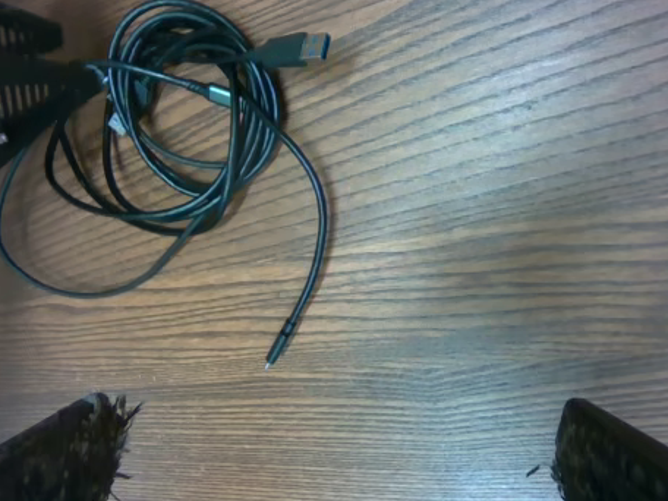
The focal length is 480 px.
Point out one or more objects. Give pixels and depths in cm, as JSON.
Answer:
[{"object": "small silver flat-ended plug", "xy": [295, 49], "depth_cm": 24.5}]

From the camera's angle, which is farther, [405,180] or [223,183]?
[223,183]

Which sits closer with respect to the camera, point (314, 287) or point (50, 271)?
point (314, 287)

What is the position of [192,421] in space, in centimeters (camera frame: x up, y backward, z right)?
(-11.5, -32.4, -9.5)

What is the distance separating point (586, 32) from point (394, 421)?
221 millimetres

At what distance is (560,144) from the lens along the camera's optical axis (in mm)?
222

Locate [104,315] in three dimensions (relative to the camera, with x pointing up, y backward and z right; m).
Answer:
(-0.046, -0.338, -0.161)

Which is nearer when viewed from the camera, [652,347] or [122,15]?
[652,347]

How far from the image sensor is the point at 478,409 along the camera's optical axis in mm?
253

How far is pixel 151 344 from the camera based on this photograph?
0.327 metres

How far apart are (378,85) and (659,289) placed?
0.552ft

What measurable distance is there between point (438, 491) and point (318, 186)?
185mm

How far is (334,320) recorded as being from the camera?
0.276m

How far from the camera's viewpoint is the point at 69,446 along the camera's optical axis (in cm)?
7.7

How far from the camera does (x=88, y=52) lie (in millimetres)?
310

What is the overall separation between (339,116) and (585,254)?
143 mm

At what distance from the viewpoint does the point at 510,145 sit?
0.752 feet

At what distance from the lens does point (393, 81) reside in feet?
0.804
